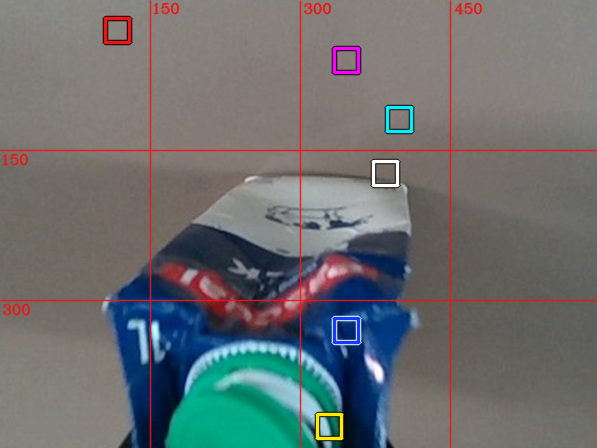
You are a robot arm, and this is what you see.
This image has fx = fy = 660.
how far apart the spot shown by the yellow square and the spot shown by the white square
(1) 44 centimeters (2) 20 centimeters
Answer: 2
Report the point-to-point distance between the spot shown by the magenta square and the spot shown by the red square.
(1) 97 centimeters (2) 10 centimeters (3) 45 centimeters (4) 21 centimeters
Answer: 2
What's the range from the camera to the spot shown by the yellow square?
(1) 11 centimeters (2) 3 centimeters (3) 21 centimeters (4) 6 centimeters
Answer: 1
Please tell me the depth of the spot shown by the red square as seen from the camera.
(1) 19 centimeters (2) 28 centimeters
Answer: 2
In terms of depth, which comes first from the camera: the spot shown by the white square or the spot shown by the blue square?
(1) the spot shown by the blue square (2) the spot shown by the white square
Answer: 1
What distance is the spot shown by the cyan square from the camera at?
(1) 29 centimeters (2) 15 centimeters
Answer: 1
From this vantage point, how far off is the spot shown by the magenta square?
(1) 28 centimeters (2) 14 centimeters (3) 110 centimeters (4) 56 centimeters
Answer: 1
